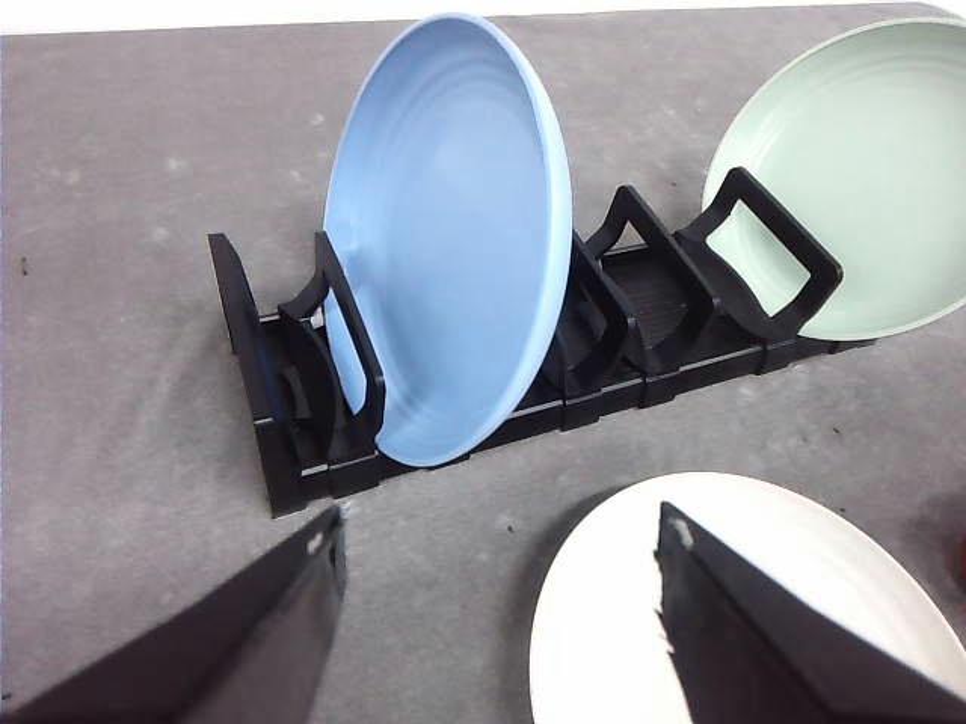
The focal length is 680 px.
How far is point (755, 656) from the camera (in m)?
0.084
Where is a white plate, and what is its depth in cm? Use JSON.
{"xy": [601, 667], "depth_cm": 30.7}
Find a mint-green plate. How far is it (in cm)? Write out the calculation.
Position in the image: (853, 134)
Opposite edges: (834, 39), (834, 340)
Apparent size = 340 - 39 = 301 px
Actual size ~ 19.4 cm
Distance = focal length * actual size / apparent size = 680 * 19.4 / 301 = 43.8 cm
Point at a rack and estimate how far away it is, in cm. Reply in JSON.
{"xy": [661, 308], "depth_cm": 46.4}
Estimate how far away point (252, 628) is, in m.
0.084
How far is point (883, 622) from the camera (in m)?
0.337
